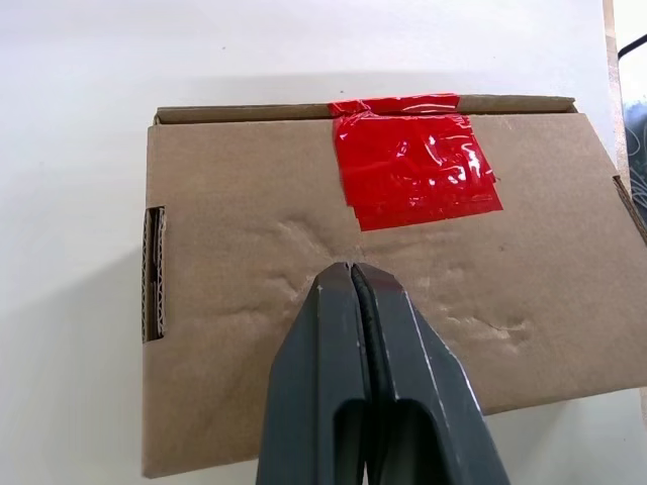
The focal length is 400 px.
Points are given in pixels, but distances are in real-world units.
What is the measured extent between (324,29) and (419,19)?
52 millimetres

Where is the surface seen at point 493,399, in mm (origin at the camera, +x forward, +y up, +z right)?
(96, -38, 42)

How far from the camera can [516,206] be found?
0.122m

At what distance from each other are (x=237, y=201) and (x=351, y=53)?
125mm

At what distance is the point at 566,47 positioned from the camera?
213mm

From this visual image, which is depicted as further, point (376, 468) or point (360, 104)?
point (360, 104)

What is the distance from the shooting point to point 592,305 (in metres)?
0.111

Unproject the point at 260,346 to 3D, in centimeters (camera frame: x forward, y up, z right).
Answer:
(9.3, -2.4, -1.4)

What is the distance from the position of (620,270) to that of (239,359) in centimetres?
11.2

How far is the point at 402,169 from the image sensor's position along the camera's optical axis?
0.395 ft

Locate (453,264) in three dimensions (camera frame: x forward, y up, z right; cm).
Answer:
(11.1, -0.5, 3.6)

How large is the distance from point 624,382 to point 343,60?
169mm

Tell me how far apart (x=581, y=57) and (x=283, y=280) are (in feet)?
0.711

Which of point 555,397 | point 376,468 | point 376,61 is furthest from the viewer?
point 376,61

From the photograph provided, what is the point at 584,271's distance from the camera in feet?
0.378

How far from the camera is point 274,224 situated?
106mm

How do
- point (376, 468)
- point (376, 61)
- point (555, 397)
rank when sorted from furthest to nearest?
point (376, 61) → point (555, 397) → point (376, 468)

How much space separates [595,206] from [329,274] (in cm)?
9.5

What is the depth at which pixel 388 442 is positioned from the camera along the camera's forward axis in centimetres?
6.1

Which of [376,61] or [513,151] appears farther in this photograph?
[376,61]

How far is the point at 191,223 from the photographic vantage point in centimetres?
10.3

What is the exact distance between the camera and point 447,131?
0.424 ft

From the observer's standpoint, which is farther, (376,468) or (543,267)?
(543,267)
